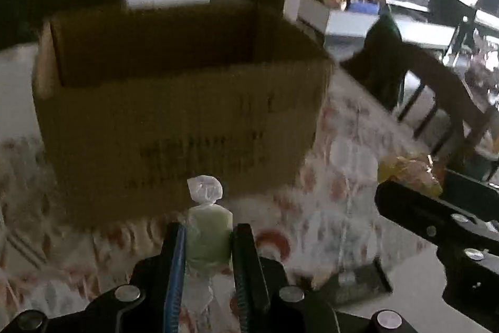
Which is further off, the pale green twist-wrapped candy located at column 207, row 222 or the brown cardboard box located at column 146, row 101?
The brown cardboard box
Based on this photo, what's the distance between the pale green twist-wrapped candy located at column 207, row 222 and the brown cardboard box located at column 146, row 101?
107mm
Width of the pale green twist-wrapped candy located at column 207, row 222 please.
17mm
